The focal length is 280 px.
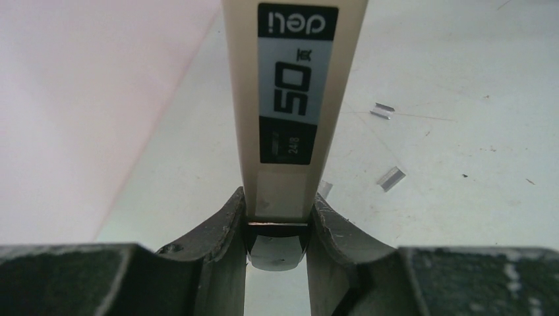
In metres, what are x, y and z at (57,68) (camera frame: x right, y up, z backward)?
(-0.414, 0.168, -0.520)

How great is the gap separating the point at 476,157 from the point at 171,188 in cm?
47.6

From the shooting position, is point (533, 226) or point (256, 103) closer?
point (256, 103)

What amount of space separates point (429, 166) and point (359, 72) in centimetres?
16.8

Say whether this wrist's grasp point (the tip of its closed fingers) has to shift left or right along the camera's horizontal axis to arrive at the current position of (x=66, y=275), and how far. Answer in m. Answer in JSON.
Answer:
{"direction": "left", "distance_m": 0.023}

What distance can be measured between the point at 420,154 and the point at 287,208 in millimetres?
239

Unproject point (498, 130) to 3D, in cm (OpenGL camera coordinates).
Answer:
(20.4, 2.7, -26.2)

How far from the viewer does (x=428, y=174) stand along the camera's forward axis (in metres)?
0.281

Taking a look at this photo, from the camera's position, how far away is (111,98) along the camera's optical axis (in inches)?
23.37

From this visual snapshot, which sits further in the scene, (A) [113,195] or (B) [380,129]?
(A) [113,195]

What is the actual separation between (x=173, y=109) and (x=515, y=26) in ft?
2.033

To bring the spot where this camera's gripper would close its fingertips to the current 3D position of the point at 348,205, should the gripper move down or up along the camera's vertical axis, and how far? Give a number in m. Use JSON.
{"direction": "down", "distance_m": 0.034}

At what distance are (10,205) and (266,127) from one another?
0.651m

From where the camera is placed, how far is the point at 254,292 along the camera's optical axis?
338mm

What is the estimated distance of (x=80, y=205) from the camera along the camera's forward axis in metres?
0.584

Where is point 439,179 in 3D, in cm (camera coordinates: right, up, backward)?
(15.4, -2.0, -27.4)

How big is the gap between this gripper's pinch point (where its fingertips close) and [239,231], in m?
0.062

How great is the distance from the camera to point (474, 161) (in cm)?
26.3

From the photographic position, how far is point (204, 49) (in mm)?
700

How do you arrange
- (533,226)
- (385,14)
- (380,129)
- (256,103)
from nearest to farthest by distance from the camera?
(256,103) < (533,226) < (380,129) < (385,14)

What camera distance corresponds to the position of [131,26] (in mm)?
599

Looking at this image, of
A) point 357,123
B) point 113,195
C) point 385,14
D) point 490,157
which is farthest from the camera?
point 113,195

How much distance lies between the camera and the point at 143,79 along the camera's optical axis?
63.4 centimetres

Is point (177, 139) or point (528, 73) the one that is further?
point (177, 139)

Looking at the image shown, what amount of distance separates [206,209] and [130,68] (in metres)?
0.385

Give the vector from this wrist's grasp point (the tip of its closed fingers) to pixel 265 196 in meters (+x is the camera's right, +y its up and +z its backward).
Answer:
(-0.004, 0.005, 0.051)

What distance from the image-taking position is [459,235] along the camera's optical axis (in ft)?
0.807
